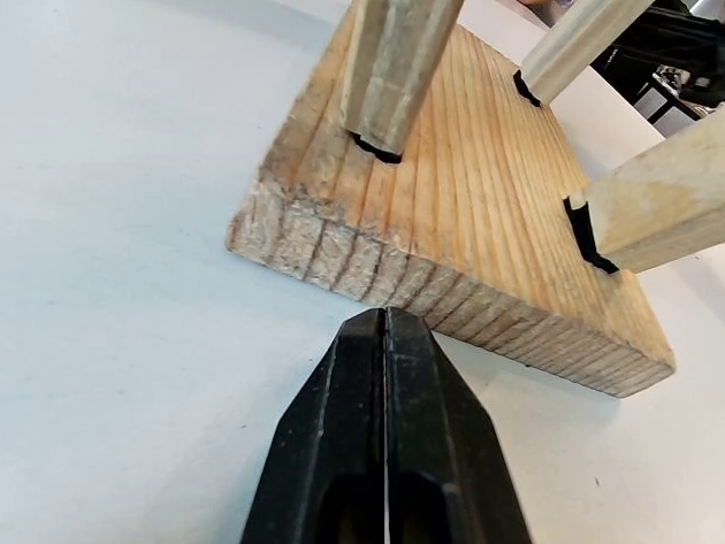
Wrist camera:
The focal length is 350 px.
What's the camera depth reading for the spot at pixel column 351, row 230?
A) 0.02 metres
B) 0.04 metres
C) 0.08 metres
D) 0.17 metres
C)
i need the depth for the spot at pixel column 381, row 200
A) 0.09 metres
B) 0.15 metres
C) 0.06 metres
A)
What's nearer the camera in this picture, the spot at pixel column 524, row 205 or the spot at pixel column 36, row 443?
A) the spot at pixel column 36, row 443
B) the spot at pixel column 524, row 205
A)
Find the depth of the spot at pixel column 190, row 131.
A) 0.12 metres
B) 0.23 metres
A)
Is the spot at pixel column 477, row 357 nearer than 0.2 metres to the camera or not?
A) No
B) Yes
B)
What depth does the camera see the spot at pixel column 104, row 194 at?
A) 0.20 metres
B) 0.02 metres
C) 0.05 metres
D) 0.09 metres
D)
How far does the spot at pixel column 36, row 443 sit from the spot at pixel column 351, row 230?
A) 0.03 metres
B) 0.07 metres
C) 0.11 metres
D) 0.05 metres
B)
